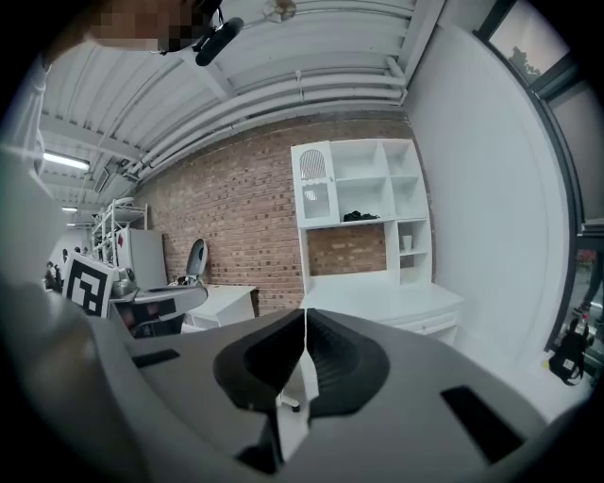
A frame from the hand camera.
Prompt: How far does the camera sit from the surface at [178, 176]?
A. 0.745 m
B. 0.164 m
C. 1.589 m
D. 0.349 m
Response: C

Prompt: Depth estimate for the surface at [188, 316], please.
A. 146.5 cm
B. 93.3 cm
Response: B

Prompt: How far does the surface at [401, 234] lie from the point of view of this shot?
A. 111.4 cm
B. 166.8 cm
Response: A

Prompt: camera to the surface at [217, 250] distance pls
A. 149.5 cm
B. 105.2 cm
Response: A

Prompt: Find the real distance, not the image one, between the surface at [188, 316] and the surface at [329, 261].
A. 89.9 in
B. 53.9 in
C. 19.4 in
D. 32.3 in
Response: B

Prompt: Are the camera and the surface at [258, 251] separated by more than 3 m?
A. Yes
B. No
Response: B

